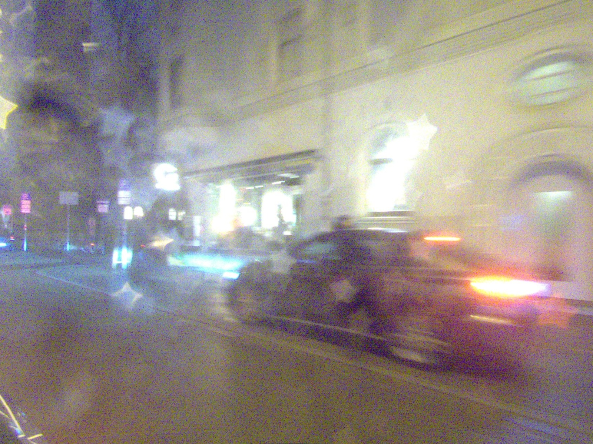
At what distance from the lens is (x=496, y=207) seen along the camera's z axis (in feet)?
22.4

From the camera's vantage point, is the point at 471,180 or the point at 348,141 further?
the point at 348,141

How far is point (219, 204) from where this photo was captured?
519 inches

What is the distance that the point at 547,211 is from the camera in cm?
659

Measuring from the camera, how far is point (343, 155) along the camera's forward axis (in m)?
9.07

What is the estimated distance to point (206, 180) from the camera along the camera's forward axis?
41.8 feet

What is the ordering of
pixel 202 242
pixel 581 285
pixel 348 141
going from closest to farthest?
pixel 581 285 < pixel 348 141 < pixel 202 242

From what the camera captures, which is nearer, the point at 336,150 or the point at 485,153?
the point at 485,153

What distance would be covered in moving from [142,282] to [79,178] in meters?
35.9

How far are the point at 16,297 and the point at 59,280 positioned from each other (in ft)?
7.92

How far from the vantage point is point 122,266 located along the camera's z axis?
14.6 meters

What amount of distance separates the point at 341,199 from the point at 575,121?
15.6ft

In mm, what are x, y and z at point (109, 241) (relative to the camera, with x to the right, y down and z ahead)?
(-12390, 1279, 24543)

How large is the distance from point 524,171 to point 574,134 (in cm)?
89

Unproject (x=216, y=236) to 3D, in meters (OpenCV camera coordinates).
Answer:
(-2.82, 0.50, 13.06)

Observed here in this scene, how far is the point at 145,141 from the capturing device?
4243 cm

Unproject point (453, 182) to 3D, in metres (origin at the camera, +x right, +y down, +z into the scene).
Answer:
(3.12, -0.76, 7.34)

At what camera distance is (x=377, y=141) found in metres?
8.72

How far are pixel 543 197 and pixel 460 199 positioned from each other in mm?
1364

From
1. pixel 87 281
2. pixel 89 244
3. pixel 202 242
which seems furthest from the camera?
pixel 89 244

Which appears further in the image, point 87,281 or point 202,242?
point 202,242

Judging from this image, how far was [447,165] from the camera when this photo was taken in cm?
742

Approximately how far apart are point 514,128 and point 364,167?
320 centimetres
